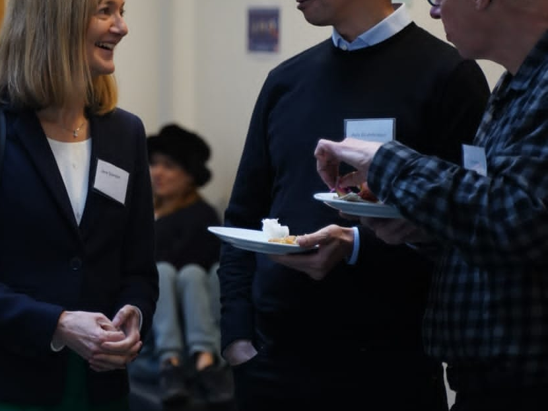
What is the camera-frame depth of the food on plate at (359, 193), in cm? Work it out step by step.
Edges: (335, 191), (376, 198)
Actual size across the view ≈ 6.9 cm
Size in pixels = √((376 - 335)² + (198 - 191)²) = 42 px
Focal length ≈ 1450 px
Distance = focal length · actual size / size in pixels = 1450 · 6.9 / 42 = 238.2 cm
